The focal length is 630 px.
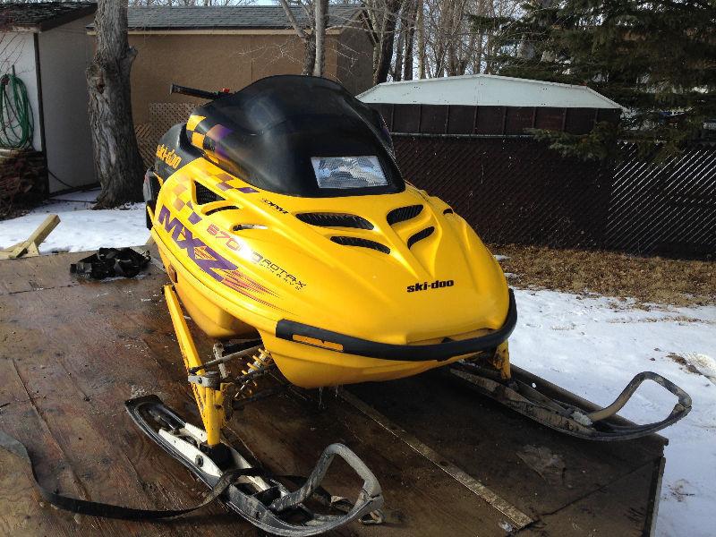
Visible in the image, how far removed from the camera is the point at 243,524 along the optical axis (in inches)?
80.2

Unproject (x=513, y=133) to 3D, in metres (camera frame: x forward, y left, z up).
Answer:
(7.59, -1.88, 1.63)

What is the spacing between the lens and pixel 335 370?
2152 mm

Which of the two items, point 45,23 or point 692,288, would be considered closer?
point 692,288

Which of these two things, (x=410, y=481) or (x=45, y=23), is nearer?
(x=410, y=481)

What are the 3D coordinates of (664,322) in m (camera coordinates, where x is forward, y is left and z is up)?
(5.34, -2.62, -0.46)

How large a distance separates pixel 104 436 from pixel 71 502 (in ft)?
1.68

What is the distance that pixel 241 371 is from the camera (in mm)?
3145

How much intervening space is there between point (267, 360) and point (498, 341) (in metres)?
0.89

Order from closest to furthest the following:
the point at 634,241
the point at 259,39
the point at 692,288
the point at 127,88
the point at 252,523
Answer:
the point at 252,523, the point at 692,288, the point at 634,241, the point at 127,88, the point at 259,39

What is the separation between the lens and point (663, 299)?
597 centimetres

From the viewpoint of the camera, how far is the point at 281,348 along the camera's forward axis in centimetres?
216

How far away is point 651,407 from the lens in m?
3.76

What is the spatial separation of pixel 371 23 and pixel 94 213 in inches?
358

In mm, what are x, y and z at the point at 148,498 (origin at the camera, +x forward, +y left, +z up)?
(2125, 713, -783)

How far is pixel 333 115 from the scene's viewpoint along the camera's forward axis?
2.72m

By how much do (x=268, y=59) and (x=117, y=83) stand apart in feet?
11.7

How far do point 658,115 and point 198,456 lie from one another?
6.89 metres

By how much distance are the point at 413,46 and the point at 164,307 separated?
24200 millimetres

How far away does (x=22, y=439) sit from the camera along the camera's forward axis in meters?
2.43

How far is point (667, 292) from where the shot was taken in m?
6.16

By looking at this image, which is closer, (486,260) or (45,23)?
(486,260)

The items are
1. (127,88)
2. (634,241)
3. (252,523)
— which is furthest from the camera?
(127,88)
